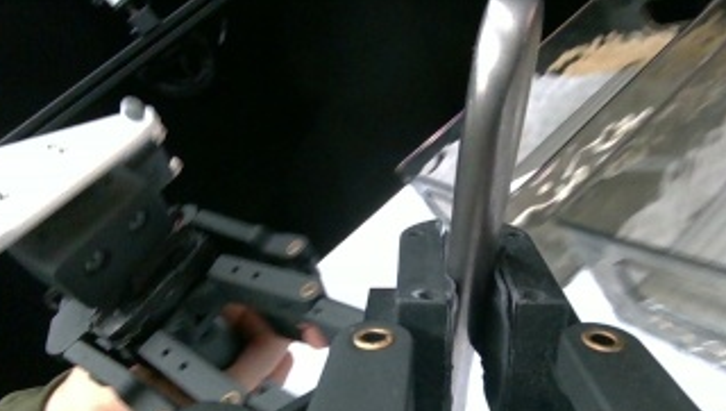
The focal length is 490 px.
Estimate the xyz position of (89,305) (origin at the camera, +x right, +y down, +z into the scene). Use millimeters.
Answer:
(-91, 33, 172)

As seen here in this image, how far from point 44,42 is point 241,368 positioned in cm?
95.3

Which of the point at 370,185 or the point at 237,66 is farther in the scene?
the point at 370,185

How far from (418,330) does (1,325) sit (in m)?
1.239

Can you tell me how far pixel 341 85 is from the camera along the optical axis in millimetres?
1120

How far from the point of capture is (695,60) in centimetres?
28.8

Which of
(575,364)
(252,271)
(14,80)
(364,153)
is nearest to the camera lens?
(575,364)

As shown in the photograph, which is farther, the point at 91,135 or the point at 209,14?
the point at 209,14

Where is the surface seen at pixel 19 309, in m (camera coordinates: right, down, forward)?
(-0.690, 0.212, 1.054)

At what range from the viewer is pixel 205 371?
0.162 meters

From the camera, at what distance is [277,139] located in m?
1.097

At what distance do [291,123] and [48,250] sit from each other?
38.04 inches

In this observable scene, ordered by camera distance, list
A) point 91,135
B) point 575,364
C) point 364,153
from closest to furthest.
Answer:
1. point 575,364
2. point 91,135
3. point 364,153

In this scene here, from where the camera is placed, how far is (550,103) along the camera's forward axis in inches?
17.55

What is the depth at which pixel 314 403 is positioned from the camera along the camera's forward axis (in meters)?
0.058

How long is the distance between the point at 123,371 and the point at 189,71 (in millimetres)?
930

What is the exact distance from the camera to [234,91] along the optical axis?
1.048 metres

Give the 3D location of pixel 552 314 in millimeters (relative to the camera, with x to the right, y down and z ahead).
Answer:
(28, 16, 71)

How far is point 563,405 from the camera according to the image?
2.58 inches

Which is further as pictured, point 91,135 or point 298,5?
point 298,5

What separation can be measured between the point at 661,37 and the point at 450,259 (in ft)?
1.477

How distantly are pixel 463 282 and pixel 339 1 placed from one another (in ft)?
3.613

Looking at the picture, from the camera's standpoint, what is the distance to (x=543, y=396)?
2.92 inches
